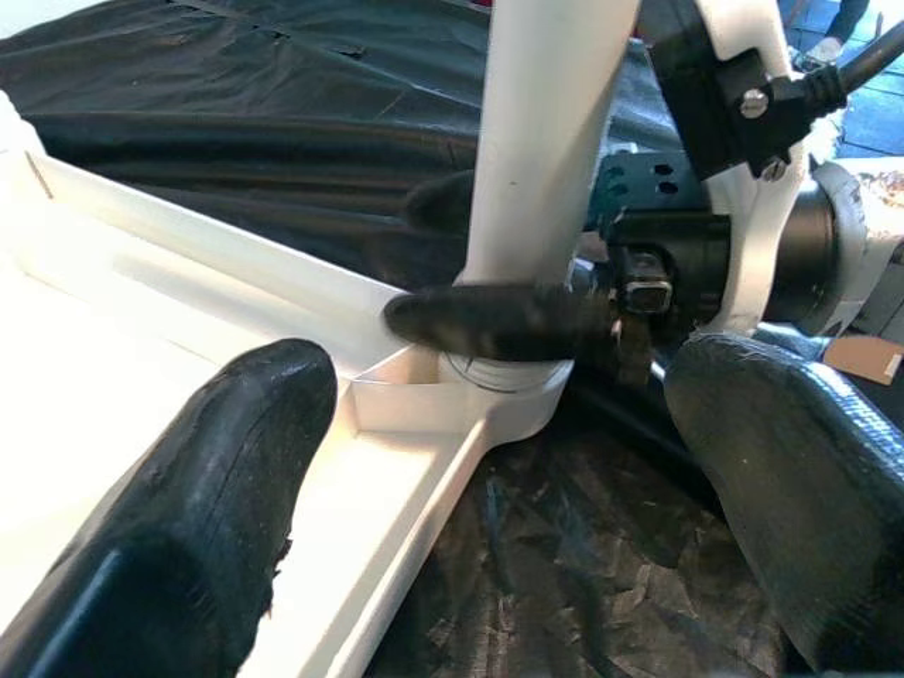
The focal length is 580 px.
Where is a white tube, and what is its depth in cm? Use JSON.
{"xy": [557, 50], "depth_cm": 15.9}
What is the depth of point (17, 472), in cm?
20.6
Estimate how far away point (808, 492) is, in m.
0.069
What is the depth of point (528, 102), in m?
0.171
